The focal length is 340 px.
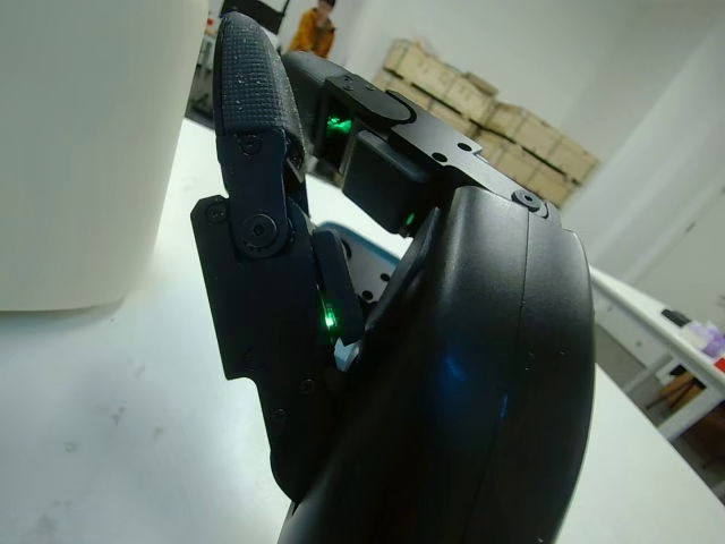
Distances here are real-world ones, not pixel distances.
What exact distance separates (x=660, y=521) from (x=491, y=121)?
3063 millimetres

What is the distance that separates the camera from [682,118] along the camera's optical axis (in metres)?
2.602

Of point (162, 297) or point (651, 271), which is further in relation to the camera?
point (651, 271)

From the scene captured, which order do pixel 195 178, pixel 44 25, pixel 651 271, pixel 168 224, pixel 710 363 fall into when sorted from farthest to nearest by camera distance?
pixel 651 271
pixel 710 363
pixel 195 178
pixel 168 224
pixel 44 25

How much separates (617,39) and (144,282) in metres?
3.957

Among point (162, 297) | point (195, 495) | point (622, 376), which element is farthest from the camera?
point (622, 376)

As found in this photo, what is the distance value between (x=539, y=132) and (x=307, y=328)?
314.0cm

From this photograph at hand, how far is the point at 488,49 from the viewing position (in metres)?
2.738

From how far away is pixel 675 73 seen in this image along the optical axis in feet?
8.073

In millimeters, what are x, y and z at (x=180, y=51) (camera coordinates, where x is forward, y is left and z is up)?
(134, 67, 85)

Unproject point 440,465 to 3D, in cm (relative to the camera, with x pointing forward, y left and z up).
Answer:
(5.5, -1.4, -3.2)

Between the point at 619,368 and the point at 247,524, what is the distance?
129.62 inches

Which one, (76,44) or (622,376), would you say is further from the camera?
(622,376)

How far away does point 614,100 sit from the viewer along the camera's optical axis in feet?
9.228

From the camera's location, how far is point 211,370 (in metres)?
0.180

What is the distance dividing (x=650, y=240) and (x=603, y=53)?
1663mm

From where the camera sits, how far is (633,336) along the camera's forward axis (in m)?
2.917

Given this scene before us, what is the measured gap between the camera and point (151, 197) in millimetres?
161

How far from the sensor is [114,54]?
0.386 ft

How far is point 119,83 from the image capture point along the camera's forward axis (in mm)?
123

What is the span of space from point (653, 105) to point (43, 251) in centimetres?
365.0

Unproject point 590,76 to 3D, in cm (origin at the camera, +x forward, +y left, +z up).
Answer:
(286.6, -205.1, 161.7)

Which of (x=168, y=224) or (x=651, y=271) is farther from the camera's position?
(x=651, y=271)
